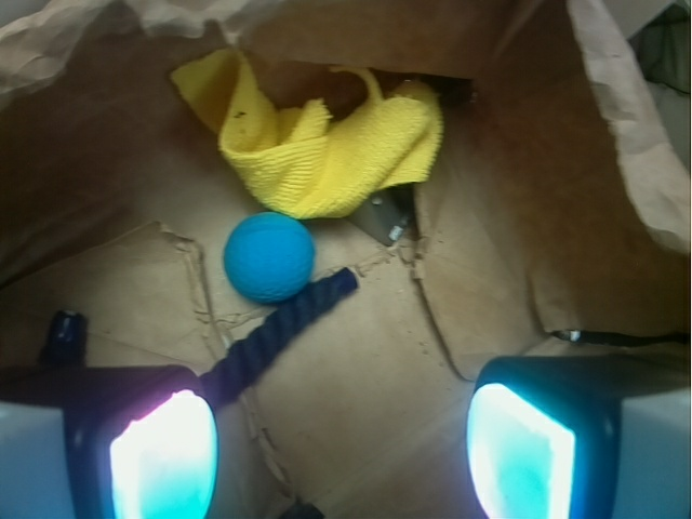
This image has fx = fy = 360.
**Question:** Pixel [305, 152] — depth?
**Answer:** It's 15.8 cm away.

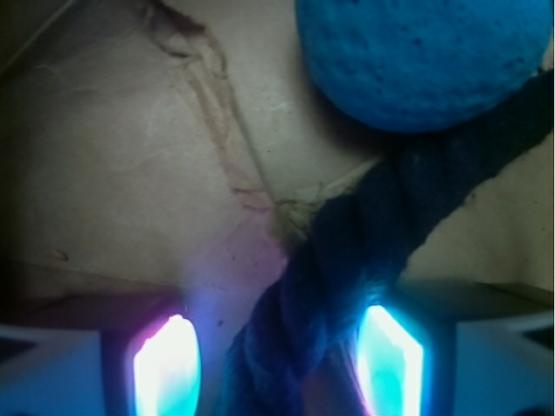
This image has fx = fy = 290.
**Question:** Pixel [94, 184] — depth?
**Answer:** It's 6.6 cm away.

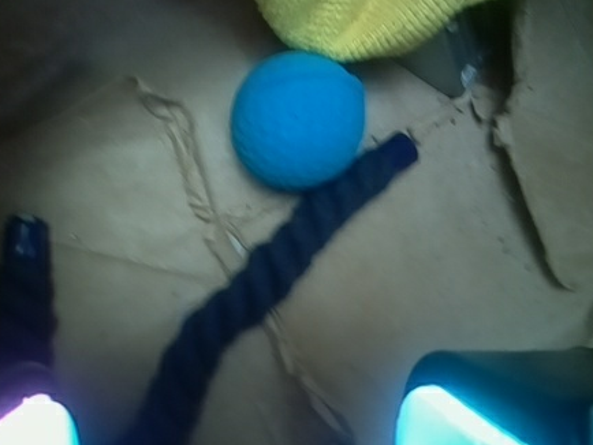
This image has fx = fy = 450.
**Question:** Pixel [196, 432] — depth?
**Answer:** It's 15.9 cm away.

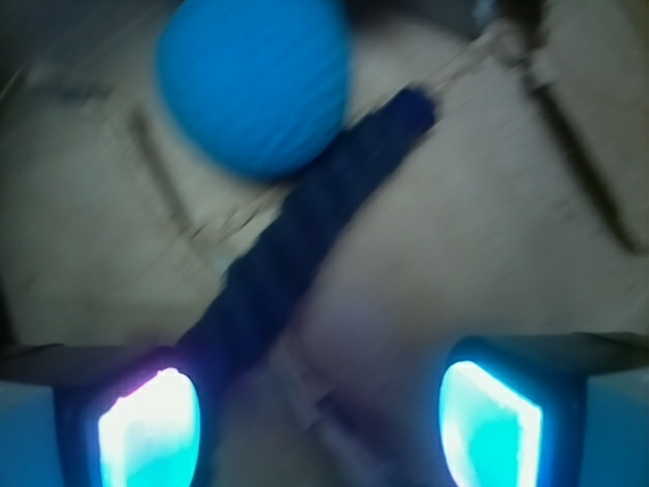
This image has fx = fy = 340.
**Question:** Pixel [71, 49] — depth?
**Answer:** It's 9.1 cm away.

